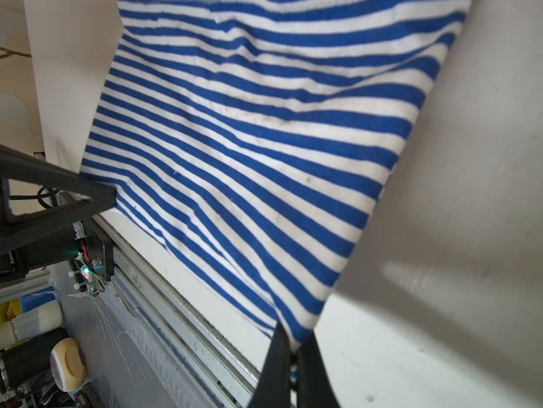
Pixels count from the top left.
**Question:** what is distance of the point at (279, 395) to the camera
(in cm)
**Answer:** 5.8

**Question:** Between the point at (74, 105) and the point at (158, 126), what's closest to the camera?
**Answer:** point at (158, 126)

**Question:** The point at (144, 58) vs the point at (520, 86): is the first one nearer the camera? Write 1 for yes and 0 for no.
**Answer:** 0

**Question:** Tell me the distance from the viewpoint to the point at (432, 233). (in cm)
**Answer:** 8.7

